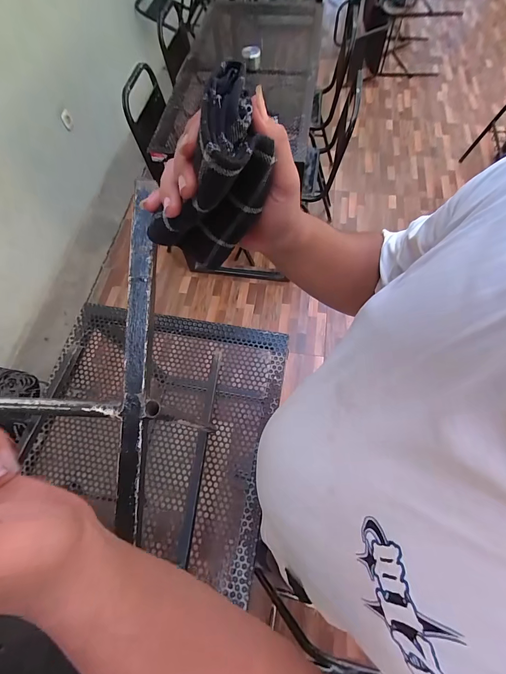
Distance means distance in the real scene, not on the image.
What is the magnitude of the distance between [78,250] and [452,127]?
8.738 ft

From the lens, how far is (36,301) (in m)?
1.65

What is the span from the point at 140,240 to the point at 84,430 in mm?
634

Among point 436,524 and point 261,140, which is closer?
point 436,524

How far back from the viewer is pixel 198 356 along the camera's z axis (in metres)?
0.80

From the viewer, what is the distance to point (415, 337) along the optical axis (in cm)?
23.3

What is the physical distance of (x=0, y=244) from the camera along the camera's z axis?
1.55 m

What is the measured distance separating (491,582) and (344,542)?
10.5cm

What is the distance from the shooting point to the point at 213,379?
774 millimetres

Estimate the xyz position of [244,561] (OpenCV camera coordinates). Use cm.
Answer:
(-1.7, 44.8, 61.6)

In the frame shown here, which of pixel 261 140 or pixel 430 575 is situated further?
pixel 261 140

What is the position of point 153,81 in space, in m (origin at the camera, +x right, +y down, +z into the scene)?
(-0.420, -1.079, 1.306)

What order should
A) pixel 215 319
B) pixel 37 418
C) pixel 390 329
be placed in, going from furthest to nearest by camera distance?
1. pixel 215 319
2. pixel 37 418
3. pixel 390 329

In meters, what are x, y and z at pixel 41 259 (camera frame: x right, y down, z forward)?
(-1.156, -0.424, 1.689)

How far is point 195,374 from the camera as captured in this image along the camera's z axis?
30.77 inches

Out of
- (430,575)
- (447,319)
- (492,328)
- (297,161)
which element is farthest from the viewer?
(297,161)

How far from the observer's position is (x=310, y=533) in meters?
0.28

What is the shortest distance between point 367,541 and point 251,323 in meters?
1.49

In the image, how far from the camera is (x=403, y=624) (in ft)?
0.56

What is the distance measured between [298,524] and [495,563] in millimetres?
199

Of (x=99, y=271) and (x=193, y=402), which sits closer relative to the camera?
(x=193, y=402)

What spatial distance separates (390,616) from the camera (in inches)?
7.03

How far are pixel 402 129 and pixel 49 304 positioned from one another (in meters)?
2.66
